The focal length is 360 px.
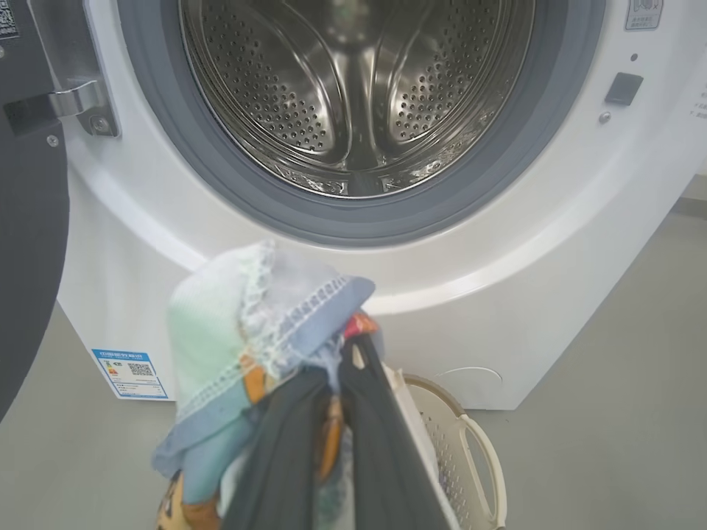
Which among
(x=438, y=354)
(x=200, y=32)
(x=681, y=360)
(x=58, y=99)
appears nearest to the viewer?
(x=58, y=99)

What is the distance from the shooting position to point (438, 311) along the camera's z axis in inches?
14.23

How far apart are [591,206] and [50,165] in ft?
1.29

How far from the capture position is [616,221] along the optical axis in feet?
0.98

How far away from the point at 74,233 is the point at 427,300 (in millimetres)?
325

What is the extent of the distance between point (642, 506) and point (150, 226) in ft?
2.11

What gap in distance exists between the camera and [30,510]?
362 millimetres

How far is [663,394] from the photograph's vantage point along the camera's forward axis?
1.883 feet

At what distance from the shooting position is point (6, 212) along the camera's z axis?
7.27 inches

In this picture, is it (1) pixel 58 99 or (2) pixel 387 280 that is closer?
(1) pixel 58 99

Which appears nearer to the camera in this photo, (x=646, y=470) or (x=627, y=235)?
(x=627, y=235)

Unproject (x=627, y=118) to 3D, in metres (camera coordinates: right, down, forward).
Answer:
(0.203, -0.108, 0.263)

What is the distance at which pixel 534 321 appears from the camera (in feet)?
1.24

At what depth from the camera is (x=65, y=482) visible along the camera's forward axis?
15.17 inches

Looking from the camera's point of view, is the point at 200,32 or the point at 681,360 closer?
the point at 200,32

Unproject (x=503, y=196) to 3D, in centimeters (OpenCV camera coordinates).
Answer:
(12.6, -5.8, 30.5)

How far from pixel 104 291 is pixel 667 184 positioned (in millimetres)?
495

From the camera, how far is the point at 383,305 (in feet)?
1.20

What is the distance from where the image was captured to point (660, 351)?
2.112 ft

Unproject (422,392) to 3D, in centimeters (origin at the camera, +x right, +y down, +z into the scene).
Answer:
(7.5, 14.1, 40.5)

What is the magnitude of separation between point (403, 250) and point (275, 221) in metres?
0.12

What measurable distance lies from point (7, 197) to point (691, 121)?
0.45 metres

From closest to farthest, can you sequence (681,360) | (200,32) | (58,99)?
1. (58,99)
2. (200,32)
3. (681,360)
